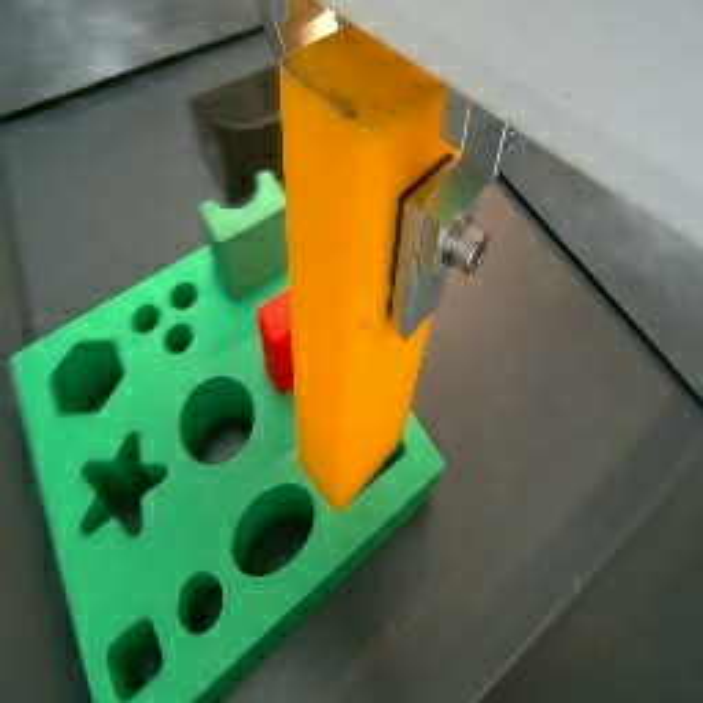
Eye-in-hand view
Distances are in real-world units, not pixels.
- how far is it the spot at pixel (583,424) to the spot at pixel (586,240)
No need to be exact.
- 157 mm
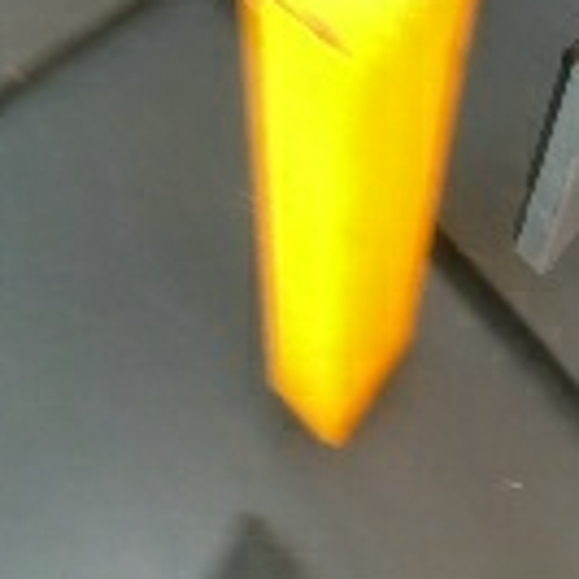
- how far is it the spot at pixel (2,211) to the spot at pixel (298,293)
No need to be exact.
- 166 mm
